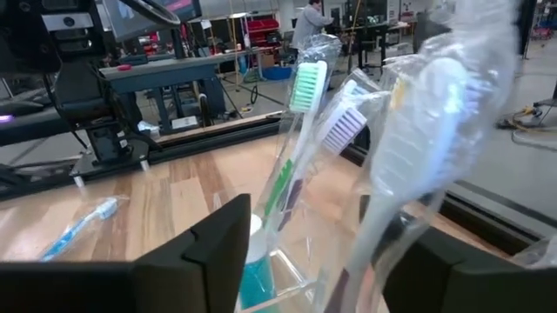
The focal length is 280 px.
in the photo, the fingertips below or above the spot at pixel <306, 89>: below
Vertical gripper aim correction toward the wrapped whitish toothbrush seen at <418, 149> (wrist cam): up
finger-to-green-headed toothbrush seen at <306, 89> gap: 3 in
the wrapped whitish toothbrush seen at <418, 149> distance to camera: 3 in
